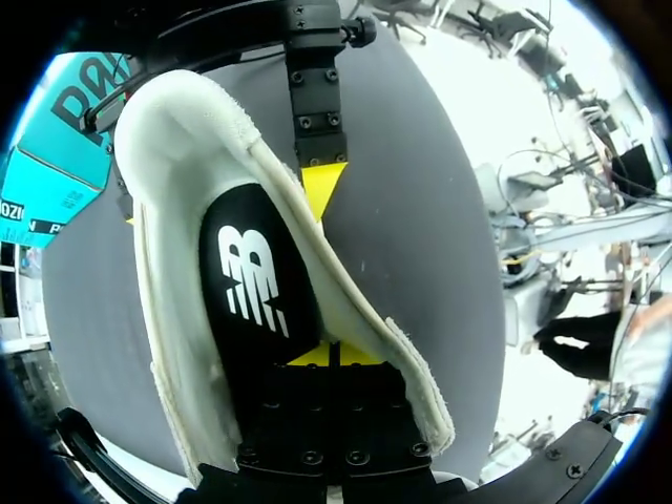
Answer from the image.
Compared to the insole at column 257, row 277, how much farther from the lens is the point at column 356, row 119? Answer in a sentence.
Answer: From the camera, the point at column 356, row 119 is more distant than the insole at column 257, row 277 by 0.047 metres.
Compared to the point at column 527, row 253, how much farther from the lens is the point at column 492, row 154? Answer in a sentence.
Answer: From the camera, the point at column 492, row 154 is more distant than the point at column 527, row 253 by 0.369 metres.
Compared to the point at column 317, row 265, how much farther from the lens is the point at column 528, row 260? Answer in a sentence.
Answer: From the camera, the point at column 528, row 260 is more distant than the point at column 317, row 265 by 0.563 metres.
Compared to the point at column 332, row 271, how much farther from the lens is the point at column 252, row 105? Answer in a sentence.
Answer: From the camera, the point at column 252, row 105 is more distant than the point at column 332, row 271 by 0.058 metres.
